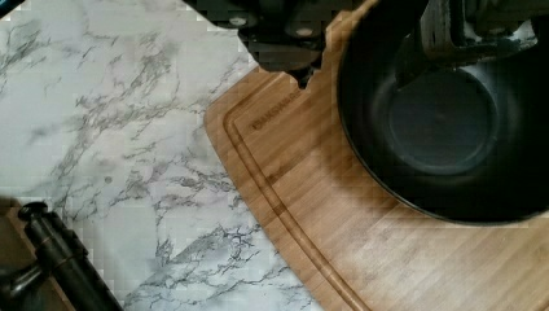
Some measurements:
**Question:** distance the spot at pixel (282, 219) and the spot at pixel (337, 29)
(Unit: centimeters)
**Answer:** 16.3 centimeters.

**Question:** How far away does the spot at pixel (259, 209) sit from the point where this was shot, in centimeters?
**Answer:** 31.0 centimeters.

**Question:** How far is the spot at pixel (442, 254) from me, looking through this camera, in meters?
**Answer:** 0.295 meters.

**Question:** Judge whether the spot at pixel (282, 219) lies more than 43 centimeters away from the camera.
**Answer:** No.

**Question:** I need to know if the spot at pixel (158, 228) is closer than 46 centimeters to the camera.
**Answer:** Yes.

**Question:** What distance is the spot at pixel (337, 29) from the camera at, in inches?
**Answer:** 13.1 inches.

